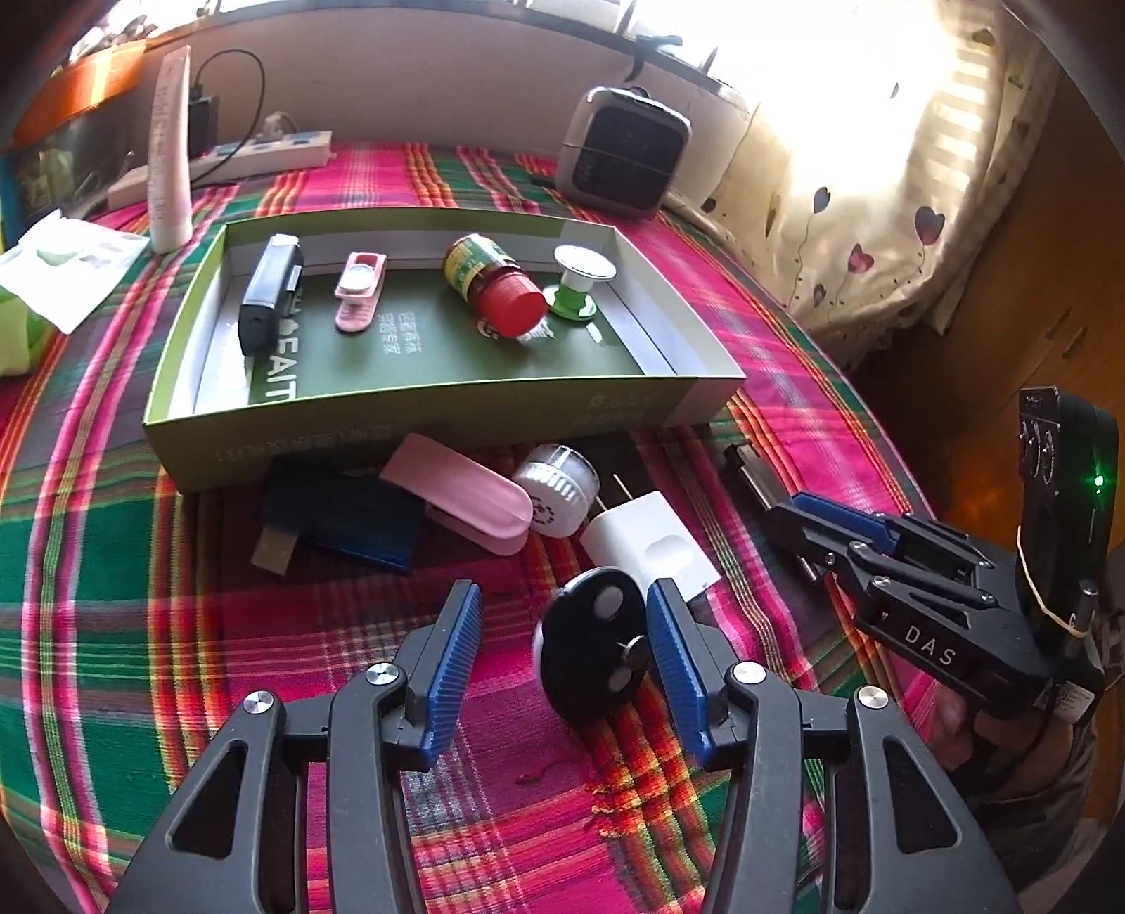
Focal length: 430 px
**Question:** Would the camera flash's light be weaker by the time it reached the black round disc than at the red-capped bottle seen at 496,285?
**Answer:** No.

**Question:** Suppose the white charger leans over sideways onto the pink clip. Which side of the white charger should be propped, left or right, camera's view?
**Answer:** Left.

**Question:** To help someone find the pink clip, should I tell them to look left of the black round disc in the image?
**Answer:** Yes.

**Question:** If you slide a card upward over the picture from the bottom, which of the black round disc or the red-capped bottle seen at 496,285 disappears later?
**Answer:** The red-capped bottle.

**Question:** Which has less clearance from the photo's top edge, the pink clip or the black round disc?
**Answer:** The pink clip.

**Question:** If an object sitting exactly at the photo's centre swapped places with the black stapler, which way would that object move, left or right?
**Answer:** Left.

